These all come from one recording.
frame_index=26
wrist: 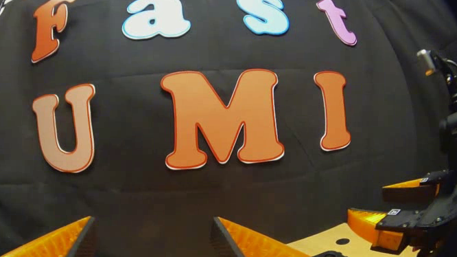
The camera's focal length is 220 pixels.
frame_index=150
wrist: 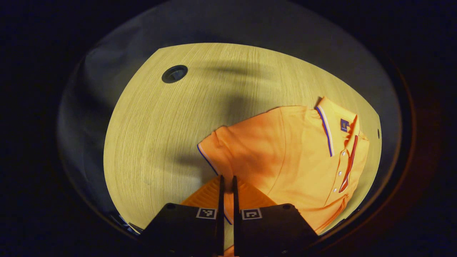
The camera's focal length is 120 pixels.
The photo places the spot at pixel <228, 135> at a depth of 6 in.
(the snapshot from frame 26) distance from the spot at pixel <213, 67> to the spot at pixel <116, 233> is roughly 28 in
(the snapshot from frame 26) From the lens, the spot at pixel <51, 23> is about 25 in away.
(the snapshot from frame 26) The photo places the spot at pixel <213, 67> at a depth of 28 in.
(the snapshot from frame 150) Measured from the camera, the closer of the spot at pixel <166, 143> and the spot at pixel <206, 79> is the spot at pixel <166, 143>.
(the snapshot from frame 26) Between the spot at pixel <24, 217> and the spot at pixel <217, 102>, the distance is 32 in.
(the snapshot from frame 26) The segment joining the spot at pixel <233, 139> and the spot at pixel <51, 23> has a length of 38 in.
